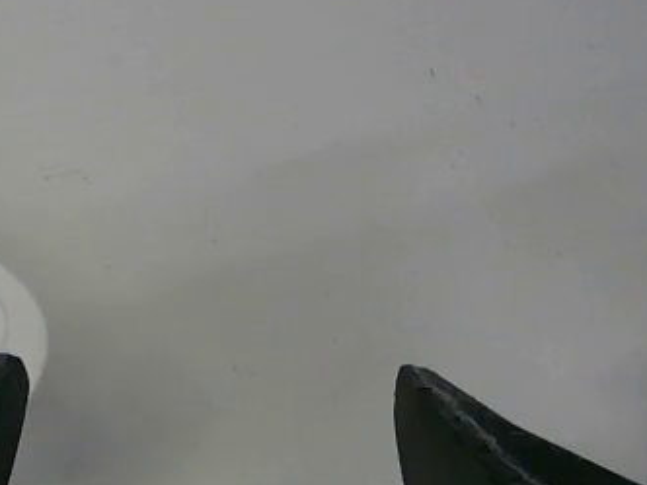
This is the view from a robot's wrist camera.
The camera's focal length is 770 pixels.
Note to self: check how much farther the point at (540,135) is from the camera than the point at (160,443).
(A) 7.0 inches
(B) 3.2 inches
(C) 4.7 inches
(A) 7.0 inches
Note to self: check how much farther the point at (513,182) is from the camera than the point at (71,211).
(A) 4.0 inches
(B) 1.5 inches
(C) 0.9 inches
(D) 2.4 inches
(A) 4.0 inches
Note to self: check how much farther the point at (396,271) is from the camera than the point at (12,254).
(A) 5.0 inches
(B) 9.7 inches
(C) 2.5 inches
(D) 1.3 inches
(C) 2.5 inches
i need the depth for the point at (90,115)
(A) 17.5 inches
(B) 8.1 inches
(A) 17.5 inches
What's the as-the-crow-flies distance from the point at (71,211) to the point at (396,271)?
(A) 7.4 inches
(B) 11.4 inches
(A) 7.4 inches
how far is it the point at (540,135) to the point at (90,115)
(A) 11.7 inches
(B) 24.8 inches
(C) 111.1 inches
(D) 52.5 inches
(A) 11.7 inches
